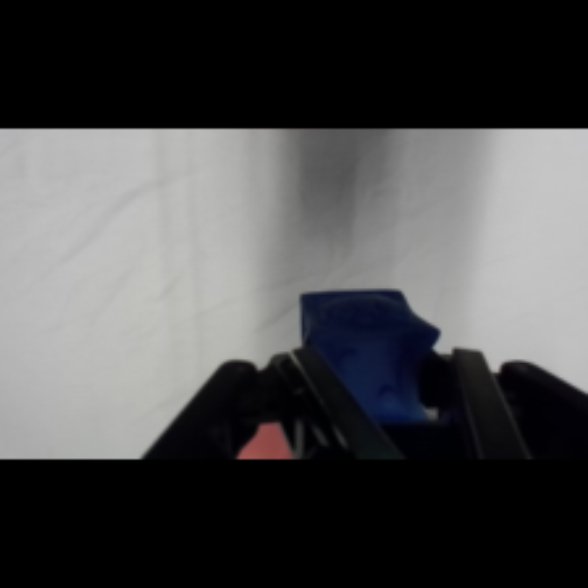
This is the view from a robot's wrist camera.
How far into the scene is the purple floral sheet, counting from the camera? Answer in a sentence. I can't answer that: there isn't a purple floral sheet in the photo.
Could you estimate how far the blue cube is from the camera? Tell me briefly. Maybe 5.0 in.
